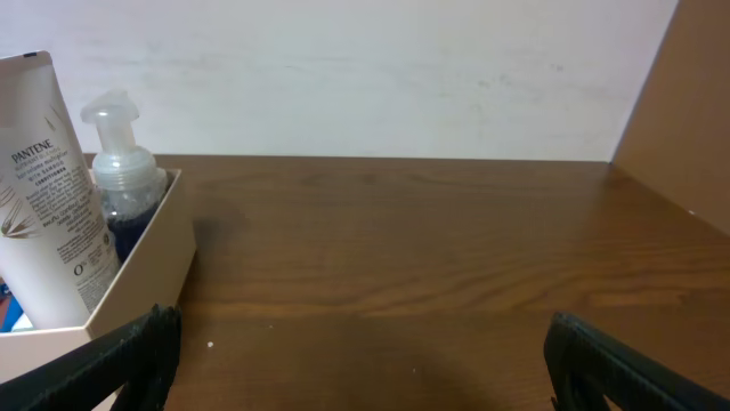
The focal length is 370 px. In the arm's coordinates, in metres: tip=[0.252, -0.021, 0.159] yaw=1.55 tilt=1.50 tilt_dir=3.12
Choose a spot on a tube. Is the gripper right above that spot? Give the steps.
Tube: pixel (59, 262)
Where the gripper would land: below the picture
Gap right in the picture ≈ -0.155 m
Gap up in the picture ≈ 0.085 m
Picture right, in the arm's axes = (cos(yaw), sin(yaw)) = (cos(1.55), sin(1.55)) = (0.021, 1.000)
Picture up, in the arm's axes = (-sin(yaw), cos(yaw)) = (-1.000, 0.021)
Move = gap right · picture right + gap up · picture up = -0.155 · (0.021, 1.000) + 0.085 · (-1.000, 0.021) = (-0.088, -0.153) m
Target = tip + move = (0.252, -0.021) + (-0.088, -0.153) = (0.164, -0.174) m
Length of the move = √((-0.088)² + (-0.153)²) = 0.177 m
Lined up (within 0.02 m)? 0.177 ≥ 0.02, so no
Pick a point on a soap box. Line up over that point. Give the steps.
Soap box: pixel (145, 285)
Where the gripper would land: below the picture
Gap right in the picture ≈ -0.148 m
Gap up in the picture ≈ 0.130 m
Picture right, in the arm's axes = (cos(yaw), sin(yaw)) = (cos(1.55), sin(1.55)) = (0.021, 1.000)
Picture up, in the arm's axes = (-sin(yaw), cos(yaw)) = (-1.000, 0.021)
Move = gap right · picture right + gap up · picture up = -0.148 · (0.021, 1.000) + 0.130 · (-1.000, 0.021) = (-0.133, -0.145) m
Target = tip + move = (0.252, -0.021) + (-0.133, -0.145) = (0.119, -0.166) m
Length of the move = √((-0.133)² + (-0.145)²) = 0.197 m
Lined up before moving (within 0.02 m)? 0.197 ≥ 0.02, so no
